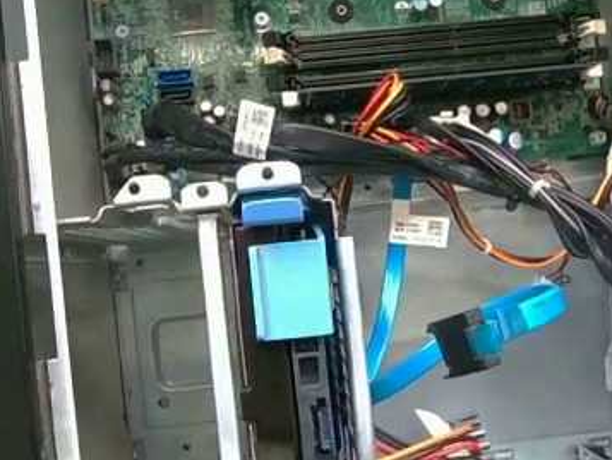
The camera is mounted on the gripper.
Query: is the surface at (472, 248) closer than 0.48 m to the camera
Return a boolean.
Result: True
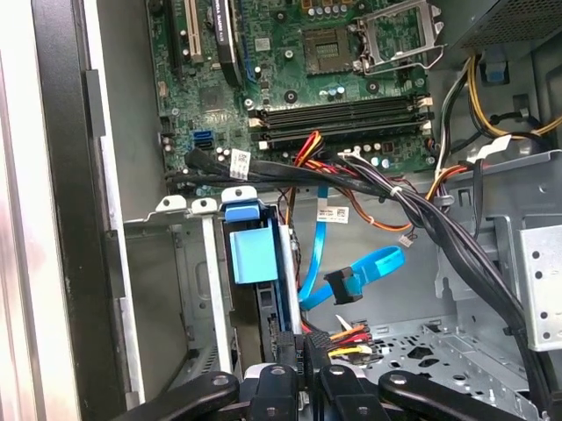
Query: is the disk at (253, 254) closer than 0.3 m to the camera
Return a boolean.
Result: True
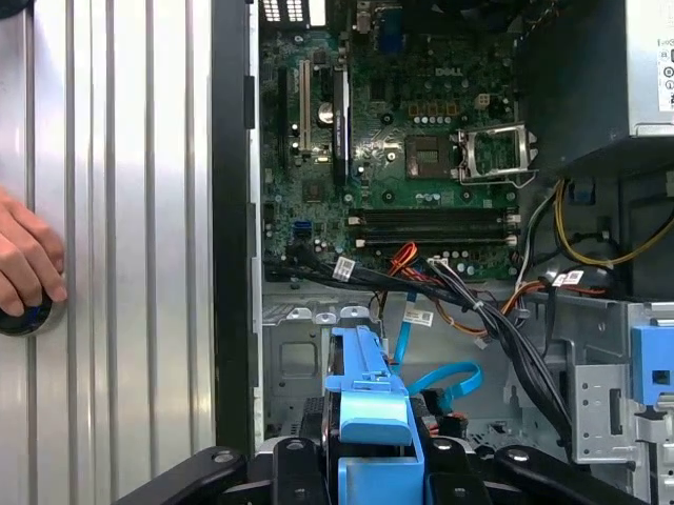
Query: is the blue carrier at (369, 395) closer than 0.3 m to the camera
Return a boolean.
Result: True
